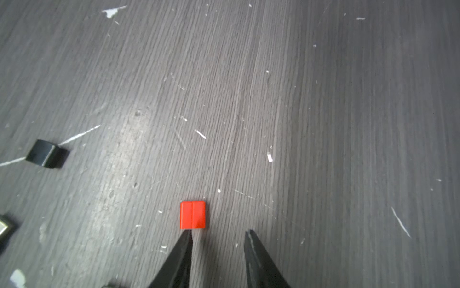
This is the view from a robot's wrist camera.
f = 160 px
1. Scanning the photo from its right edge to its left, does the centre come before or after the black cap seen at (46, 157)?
Before.
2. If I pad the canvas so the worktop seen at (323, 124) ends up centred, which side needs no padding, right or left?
Left.
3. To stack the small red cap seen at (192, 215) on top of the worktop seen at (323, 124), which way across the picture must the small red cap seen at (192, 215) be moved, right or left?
Right.
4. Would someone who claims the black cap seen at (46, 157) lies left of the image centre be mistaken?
No.
